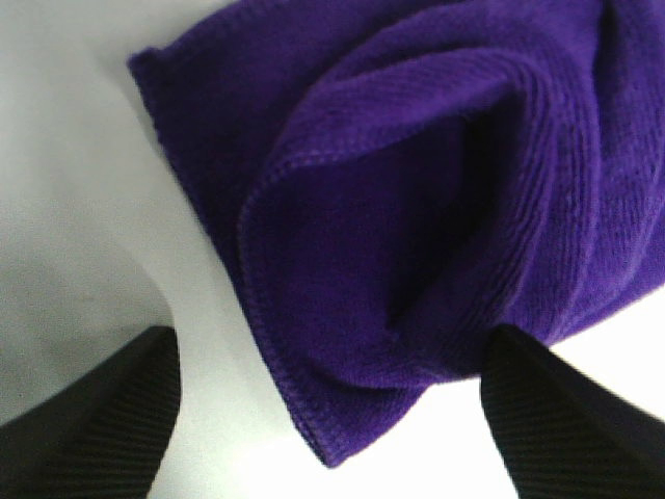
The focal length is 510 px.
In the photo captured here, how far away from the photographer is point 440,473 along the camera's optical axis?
16.7cm

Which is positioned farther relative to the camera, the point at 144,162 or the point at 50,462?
the point at 144,162

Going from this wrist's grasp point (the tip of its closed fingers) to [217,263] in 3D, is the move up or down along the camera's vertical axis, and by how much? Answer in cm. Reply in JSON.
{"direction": "up", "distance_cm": 2.3}

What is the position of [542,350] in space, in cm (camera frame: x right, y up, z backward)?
(4.2, -2.5, -10.2)

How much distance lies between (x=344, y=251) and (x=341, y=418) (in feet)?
0.14

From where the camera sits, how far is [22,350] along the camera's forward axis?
0.369ft

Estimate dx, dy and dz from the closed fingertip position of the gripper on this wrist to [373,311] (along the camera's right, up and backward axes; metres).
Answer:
(0.011, 0.010, -0.010)

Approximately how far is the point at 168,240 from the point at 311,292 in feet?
0.12

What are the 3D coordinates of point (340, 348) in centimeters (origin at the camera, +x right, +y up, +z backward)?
(0.2, -3.0, -12.7)

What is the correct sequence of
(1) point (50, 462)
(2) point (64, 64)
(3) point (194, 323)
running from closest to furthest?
(1) point (50, 462), (2) point (64, 64), (3) point (194, 323)

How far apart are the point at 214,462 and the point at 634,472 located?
0.10 meters

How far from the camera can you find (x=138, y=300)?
11.9 cm

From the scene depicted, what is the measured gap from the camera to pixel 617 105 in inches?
5.12

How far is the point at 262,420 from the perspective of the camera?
0.454ft

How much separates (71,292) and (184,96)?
50 millimetres

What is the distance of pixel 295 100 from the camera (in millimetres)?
118

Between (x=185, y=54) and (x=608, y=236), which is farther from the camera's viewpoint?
(x=608, y=236)

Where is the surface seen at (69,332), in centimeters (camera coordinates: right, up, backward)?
(-5.8, -2.3, -11.5)

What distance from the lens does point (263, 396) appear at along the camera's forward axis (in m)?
0.14

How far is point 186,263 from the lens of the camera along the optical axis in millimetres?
121

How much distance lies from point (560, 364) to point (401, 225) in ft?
0.16

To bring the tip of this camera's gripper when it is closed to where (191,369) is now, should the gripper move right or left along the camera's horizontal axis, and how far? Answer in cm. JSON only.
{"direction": "left", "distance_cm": 3.4}

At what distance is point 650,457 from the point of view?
0.223ft

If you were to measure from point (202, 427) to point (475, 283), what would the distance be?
0.256 ft

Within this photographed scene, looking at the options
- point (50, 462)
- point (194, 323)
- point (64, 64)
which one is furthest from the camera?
point (194, 323)

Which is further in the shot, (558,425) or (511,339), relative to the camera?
(511,339)

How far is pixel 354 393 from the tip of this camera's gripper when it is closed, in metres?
0.01
